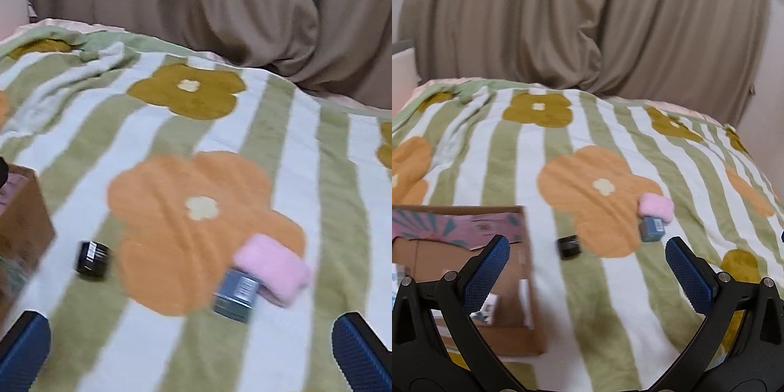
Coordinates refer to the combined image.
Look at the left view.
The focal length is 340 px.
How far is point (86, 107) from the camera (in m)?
0.606
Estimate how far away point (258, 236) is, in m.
0.378
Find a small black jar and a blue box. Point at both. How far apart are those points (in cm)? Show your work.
Small black jar: pixel (93, 258), depth ~ 35.4 cm
Blue box: pixel (235, 295), depth ~ 32.9 cm
Difference across the image ~ 15.2 cm
Depth difference = 35.4 - 32.9 = 2.5 cm
Straight-line distance = sqrt(difference across the image**2 + depth difference**2) = sqrt(15.2**2 + 2.5**2) = 15.4 cm
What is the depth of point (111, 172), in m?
0.496
